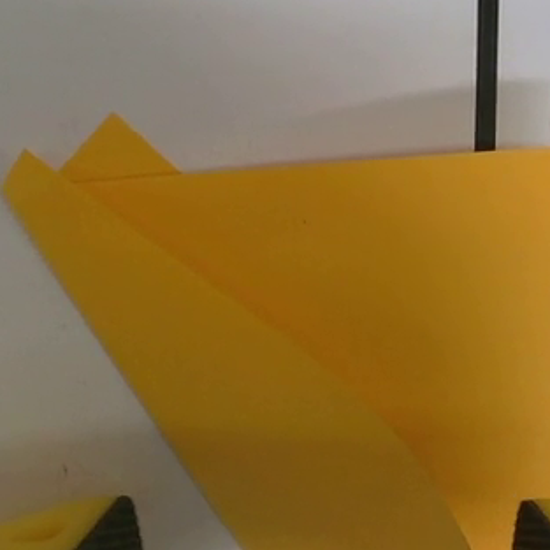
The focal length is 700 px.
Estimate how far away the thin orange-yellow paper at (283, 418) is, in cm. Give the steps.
Physical size: about 2.6 cm
Edge pixels: (195, 478), (338, 381)
Size in pixels = sqrt((338 - 195)^2 + (478 - 381)^2) = 173 px
Depth = focal length * physical size / size in pixels = 700 * 2.6 / 173 = 10.5 cm
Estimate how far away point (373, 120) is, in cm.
10.5
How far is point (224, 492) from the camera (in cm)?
10.0
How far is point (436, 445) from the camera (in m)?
0.11
